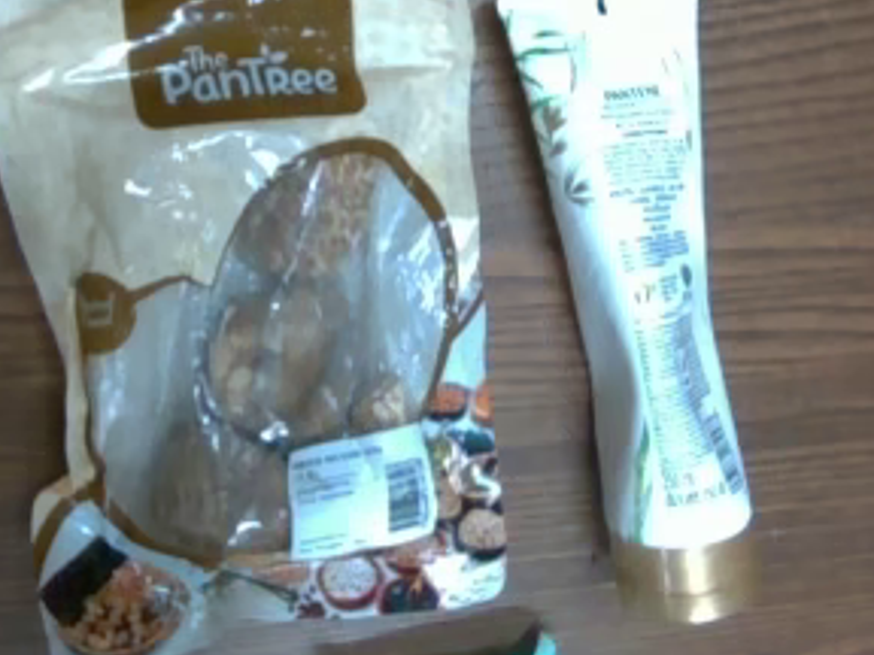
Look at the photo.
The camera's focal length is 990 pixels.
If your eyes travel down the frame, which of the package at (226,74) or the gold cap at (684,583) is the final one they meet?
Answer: the gold cap
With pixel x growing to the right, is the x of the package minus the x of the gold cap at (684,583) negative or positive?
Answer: negative
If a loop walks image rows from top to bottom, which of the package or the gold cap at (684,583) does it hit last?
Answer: the gold cap
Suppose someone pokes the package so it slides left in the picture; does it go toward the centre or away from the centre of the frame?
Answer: away from the centre
